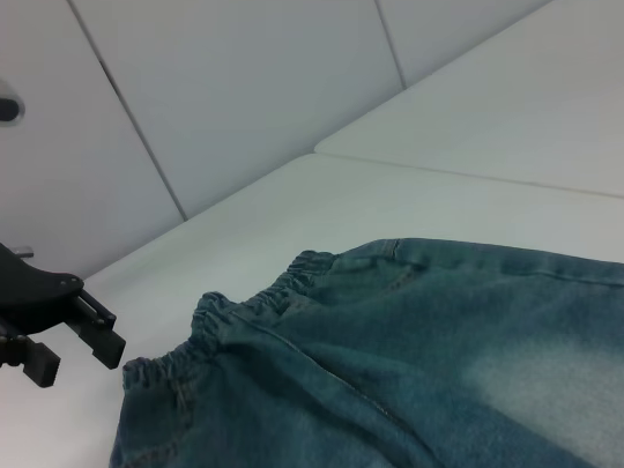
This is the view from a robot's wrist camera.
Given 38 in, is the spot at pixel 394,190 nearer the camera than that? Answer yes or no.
yes
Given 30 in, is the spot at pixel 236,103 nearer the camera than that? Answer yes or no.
no
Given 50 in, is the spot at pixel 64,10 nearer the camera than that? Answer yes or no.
yes
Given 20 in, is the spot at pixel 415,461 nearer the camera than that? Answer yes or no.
yes
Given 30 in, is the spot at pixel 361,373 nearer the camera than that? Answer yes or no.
yes
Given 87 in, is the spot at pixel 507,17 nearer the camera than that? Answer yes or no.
yes
